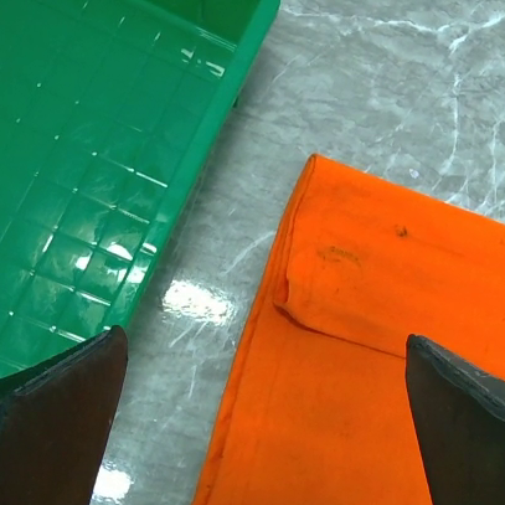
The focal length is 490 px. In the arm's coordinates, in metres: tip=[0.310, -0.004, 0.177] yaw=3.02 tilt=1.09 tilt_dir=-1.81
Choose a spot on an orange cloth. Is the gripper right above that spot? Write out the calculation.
Orange cloth: pixel (314, 493)
Spot straight below the gripper: (219, 363)
Gap right in the picture ~ 0.061 m
Gap up in the picture ~ -0.080 m
Picture right, in the arm's axes = (cos(yaw), sin(yaw)) = (cos(3.02), sin(3.02)) = (-0.993, 0.121)
Picture up, in the arm's axes = (-sin(yaw), cos(yaw)) = (-0.121, -0.993)
Move = gap right * picture right + gap up * picture up = 0.061 * (-0.993, 0.121) + (-0.080) * (-0.121, -0.993) = (-0.051, 0.087) m
Target = tip + move = (0.310, -0.004) + (-0.051, 0.087) = (0.259, 0.083) m
Distance to move = sqrt((-0.051)**2 + 0.087**2) = 0.101 m
Lined up (within 0.02 m)? 0.101 >= 0.02, so no
